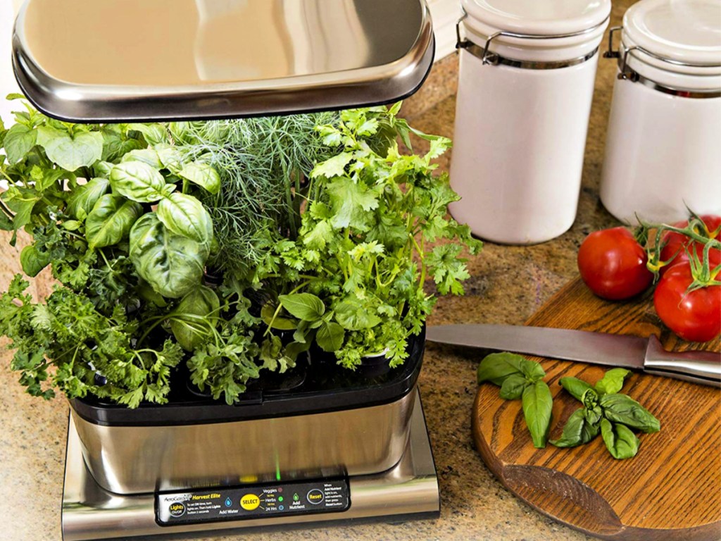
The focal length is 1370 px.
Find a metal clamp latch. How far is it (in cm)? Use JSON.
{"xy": [519, 63], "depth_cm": 117.3}
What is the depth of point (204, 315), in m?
0.939
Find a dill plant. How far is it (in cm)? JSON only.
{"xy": [255, 179], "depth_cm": 94.2}
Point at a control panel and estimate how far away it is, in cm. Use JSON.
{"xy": [251, 502], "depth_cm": 101.5}
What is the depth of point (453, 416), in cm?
113.3
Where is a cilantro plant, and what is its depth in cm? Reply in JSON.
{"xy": [373, 240], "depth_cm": 93.0}
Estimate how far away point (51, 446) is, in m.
1.095
